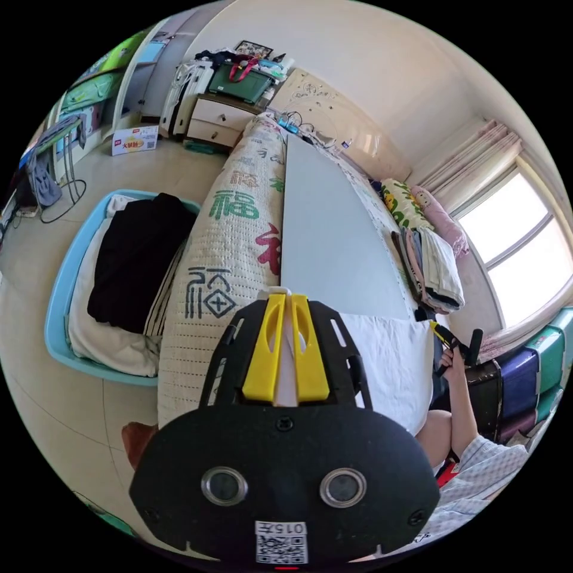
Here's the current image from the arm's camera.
Q: How far into the scene is pixel (431, 237), counting from the camera? Measure in metres. Format: JSON
A: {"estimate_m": 0.623}
Q: Range to pixel (201, 239)? Measure in metres. Format: JSON
A: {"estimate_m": 0.223}
Q: Tell me the distance between pixel (173, 304) and pixel (431, 237). Measure in metres. Format: JSON
A: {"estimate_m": 0.997}
Q: Straight-line distance, pixel (261, 308) to pixel (206, 330)? Measure in metres. Format: JSON
A: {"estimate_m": 0.101}
Q: Judging from the image, how far is pixel (201, 239) from pixel (185, 337)? Measure in metres. Format: JSON
A: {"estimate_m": 0.144}
